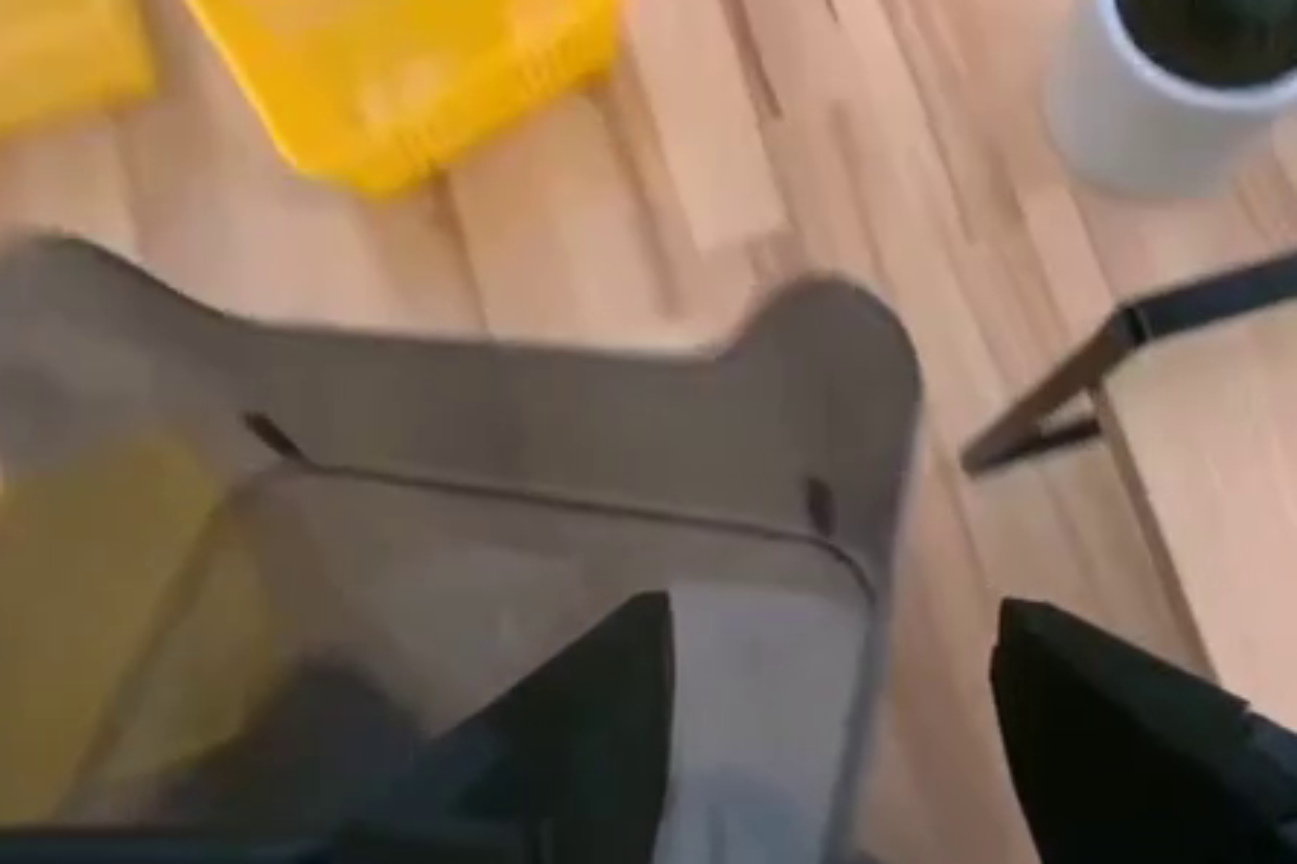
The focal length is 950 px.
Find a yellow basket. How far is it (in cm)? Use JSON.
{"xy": [396, 39], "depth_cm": 41.9}
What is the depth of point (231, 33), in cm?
38.8
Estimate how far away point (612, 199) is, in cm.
40.9
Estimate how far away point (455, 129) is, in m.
0.389
